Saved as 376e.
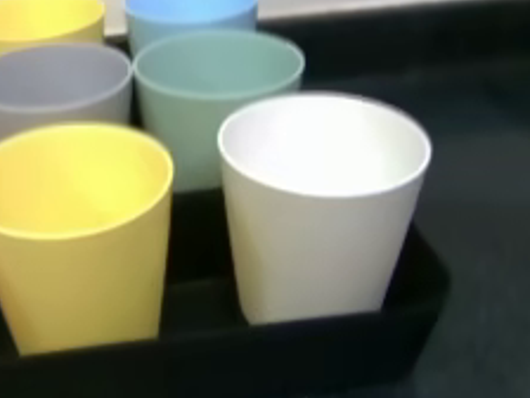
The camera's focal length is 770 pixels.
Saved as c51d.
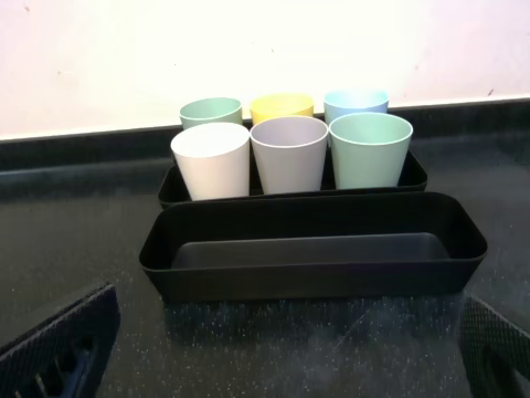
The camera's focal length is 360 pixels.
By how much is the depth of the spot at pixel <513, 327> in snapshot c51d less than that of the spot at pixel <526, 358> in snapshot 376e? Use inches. 9.9 inches.
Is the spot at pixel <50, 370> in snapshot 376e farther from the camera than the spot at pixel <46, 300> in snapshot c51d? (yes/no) No.
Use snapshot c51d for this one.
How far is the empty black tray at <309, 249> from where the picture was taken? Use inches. 13.1 inches.
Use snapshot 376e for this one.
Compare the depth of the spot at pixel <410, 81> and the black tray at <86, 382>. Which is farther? The spot at pixel <410, 81>.
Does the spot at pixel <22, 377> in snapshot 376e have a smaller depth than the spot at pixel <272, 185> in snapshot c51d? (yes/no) Yes.
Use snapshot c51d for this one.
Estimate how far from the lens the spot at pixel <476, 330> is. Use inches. 3.5 inches.
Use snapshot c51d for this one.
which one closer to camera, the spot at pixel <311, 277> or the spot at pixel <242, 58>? The spot at pixel <311, 277>.
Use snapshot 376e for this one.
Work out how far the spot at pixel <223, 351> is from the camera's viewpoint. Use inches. 10.8 inches.
